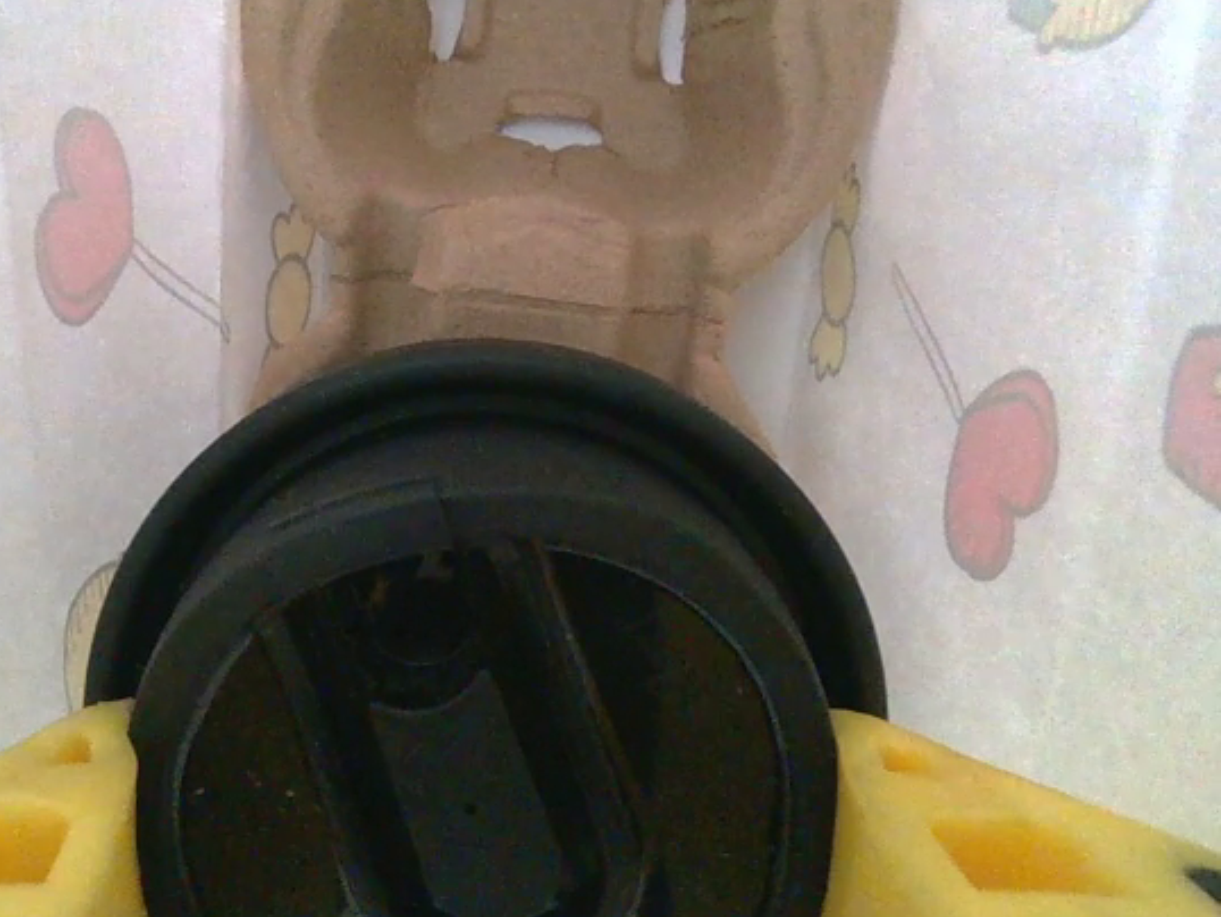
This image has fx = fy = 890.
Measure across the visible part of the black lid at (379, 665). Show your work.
Physical size ~ 8.8 cm
Edges: (94, 665), (879, 665)
Apparent size = 879 - 94 = 785 px
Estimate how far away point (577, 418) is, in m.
0.10
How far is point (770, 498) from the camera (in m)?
0.10
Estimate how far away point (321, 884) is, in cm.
8.0
